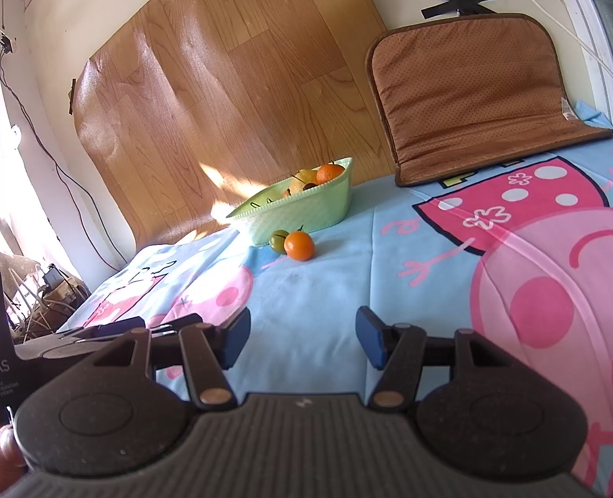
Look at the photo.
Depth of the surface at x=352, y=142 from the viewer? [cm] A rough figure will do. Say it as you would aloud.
Fifty centimetres
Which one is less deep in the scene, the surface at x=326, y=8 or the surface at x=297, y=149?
The surface at x=326, y=8
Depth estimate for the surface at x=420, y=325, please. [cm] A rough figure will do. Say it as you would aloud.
Sixteen centimetres
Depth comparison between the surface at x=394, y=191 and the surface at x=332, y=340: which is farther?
The surface at x=394, y=191
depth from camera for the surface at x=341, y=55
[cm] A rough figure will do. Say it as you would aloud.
Forty-one centimetres
